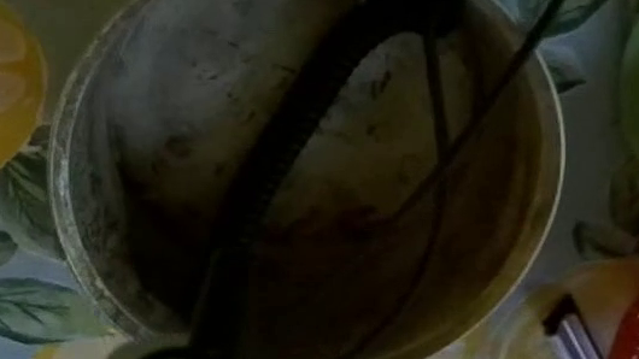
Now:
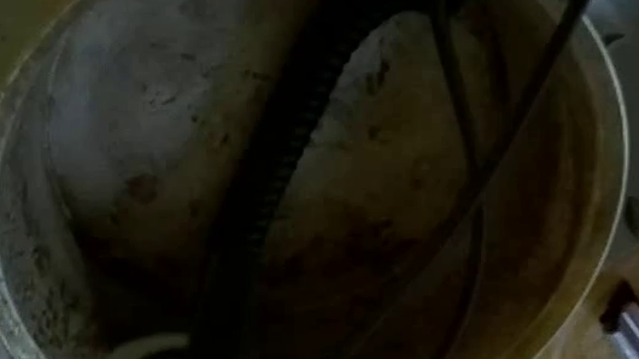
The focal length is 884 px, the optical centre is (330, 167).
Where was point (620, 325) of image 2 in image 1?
[559, 331]
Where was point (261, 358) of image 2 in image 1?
[252, 302]
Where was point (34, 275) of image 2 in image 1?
[88, 193]
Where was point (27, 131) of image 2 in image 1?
[101, 80]
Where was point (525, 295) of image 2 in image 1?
[473, 276]
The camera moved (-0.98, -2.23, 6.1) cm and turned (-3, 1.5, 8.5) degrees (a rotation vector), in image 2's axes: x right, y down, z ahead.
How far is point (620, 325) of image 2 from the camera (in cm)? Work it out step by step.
Match in image 1: (559, 331)
Lens distortion: small
With the camera's turn undone = (559, 331) rotated by (3, -1.5, -8.5) degrees = (551, 249)
Parallax in y = 249 − 325 = -76 px
Pixels from centre = 249 − 167 = 82 px
Depth = (focal length × move down − pixels from centre × move ahead) ÷ parallax = (884 × (-2.23) − 82 × 6.1) ÷ (-76) = (-1971.32 − 500.2) ÷ (-76) = -2471.52 ÷ (-76) = 32.5 cm
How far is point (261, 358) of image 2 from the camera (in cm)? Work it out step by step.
Match in image 1: (252, 302)
Lens distortion: small
With the camera's turn undone = (252, 302) rotated by (3, -1.5, -8.5) degrees = (247, 267)
Parallax in y = 267 − 358 = -91 px
Pixels from centre = 267 − 167 = 100 px
Depth = (focal length × move down − pixels from centre × move ahead) ÷ parallax = (884 × (-2.23) − 100 × 6.1) ÷ (-91) = (-1971.32 − 610) ÷ (-91) = -2581.32 ÷ (-91) = 28.4 cm
